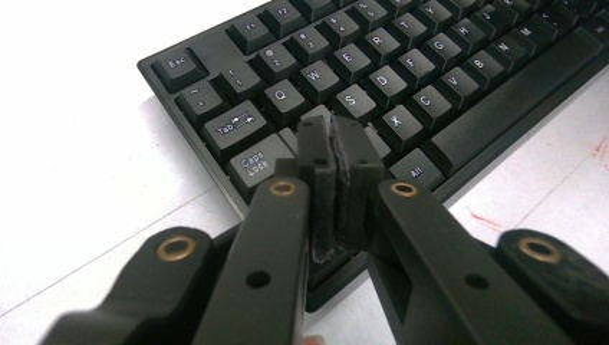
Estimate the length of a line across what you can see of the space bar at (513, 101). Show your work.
Actual span ≈ 1.6 cm
Opposite edges: (500, 86), (523, 114)
Span in pixels = √((523 − 500)² + (114 − 86)²) = 36 px
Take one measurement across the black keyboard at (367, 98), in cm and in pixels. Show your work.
Actual span ≈ 19.6 cm
Opposite edges: (169, 114), (583, 82)
Span in pixels = √((583 − 169)² + (114 − 82)²) = 415 px
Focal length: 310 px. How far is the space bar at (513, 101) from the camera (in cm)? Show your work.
Distance = focal length × actual span ÷ span in pixels = 310 × 1.6 ÷ 36 = 13.8 cm
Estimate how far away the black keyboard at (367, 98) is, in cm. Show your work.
Distance = focal length × actual span ÷ span in pixels = 310 × 19.6 ÷ 415 = 14.6 cm
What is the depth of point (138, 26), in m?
0.167
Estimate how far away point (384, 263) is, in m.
0.078
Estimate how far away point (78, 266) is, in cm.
11.6
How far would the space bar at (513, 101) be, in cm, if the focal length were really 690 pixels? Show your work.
Distance = focal length × actual span ÷ span in pixels = 690 × 1.6 ÷ 36 = 30.7 cm
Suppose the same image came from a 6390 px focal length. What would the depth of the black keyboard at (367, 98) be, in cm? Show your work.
Distance = focal length × actual span ÷ span in pixels = 6390 × 19.6 ÷ 415 = 301.8 cm
